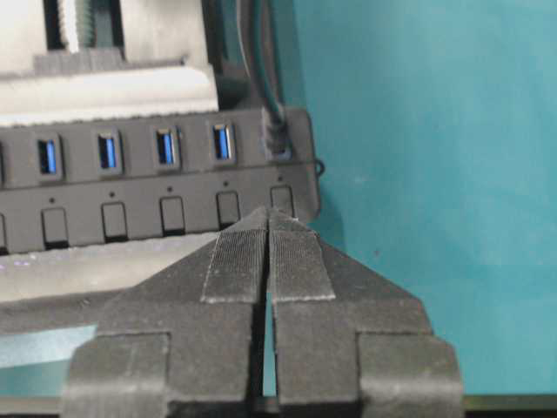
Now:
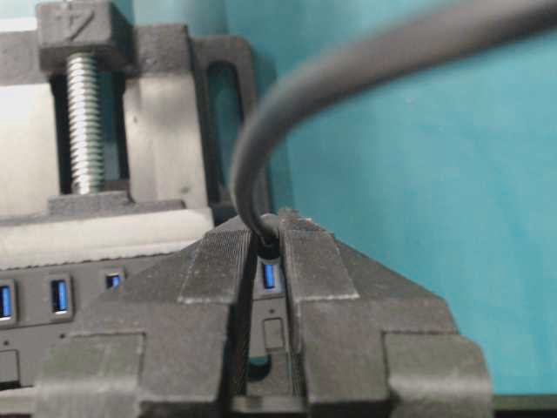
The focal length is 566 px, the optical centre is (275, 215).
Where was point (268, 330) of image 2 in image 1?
[275, 199]
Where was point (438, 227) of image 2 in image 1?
[459, 112]
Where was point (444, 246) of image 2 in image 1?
[465, 132]
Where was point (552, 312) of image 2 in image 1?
out of view
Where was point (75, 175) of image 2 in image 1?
[62, 30]
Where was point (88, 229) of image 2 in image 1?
[78, 87]
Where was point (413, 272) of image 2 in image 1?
[431, 159]
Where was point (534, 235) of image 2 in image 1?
out of view
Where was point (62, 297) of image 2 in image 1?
[50, 158]
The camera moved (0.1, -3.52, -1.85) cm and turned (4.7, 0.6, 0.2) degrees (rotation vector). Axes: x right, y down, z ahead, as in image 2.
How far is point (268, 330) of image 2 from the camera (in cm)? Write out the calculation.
Match in image 1: (275, 199)
Lens distortion: small
Without the rotation = (275, 199) rotated by (-4.7, -0.6, -0.2) degrees = (269, 245)
Disparity in y = 245 - 330 = -85 px
Pixels from centre = 245 - 215 = 30 px
Depth = (focal length * move down - pixels from centre * move ahead) / disparity = (566 * (-3.52) - 30 * (-1.85)) / (-85) = (-1992.32 - (-55.5)) / (-85) = -1936.82 / (-85) = 22.8 cm
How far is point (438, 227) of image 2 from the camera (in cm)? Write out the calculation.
Match in image 1: (459, 112)
Lens distortion: small
Without the rotation = (459, 112) rotated by (-4.7, -0.6, -0.2) degrees = (450, 159)
Disparity in y = 159 - 227 = -68 px
Pixels from centre = 159 - 215 = -56 px
Depth = (focal length * move down - pixels from centre * move ahead) / disparity = (566 * (-3.52) - (-56) * (-1.85)) / (-68) = (-1992.32 - 103.6) / (-68) = -2095.92 / (-68) = 30.8 cm
